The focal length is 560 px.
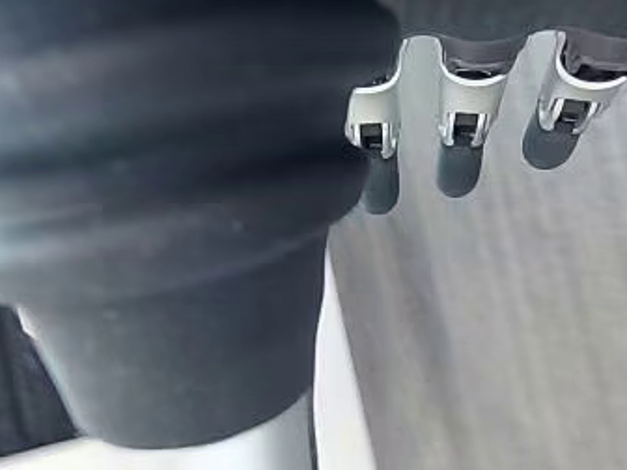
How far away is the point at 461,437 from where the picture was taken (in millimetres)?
751

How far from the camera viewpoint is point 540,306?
2.101ft

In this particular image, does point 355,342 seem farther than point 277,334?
Yes

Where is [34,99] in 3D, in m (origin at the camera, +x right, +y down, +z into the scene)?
(-0.022, -0.011, 0.048)

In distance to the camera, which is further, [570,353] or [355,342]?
[355,342]

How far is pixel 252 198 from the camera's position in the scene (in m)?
0.054

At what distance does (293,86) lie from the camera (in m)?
0.055

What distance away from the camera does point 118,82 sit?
0.048m

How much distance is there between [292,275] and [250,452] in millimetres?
20

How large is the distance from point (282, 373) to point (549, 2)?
2.59 inches

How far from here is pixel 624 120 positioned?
0.562 meters

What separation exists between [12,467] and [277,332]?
907mm

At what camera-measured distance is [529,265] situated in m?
0.650

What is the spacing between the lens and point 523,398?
0.665 metres

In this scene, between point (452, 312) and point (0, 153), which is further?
point (452, 312)

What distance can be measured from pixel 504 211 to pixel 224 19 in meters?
0.667

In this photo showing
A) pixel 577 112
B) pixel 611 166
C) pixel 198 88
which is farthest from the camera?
pixel 611 166

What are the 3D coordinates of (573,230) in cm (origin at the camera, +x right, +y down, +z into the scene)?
(27.9, -0.4, 60.5)

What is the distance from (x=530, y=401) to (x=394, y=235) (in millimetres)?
300

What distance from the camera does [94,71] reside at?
0.047 metres

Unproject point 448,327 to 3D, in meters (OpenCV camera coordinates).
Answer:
(0.185, 0.127, 0.757)

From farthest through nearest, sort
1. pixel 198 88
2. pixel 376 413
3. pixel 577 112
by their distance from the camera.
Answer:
1. pixel 376 413
2. pixel 577 112
3. pixel 198 88

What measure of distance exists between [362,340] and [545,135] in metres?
0.783
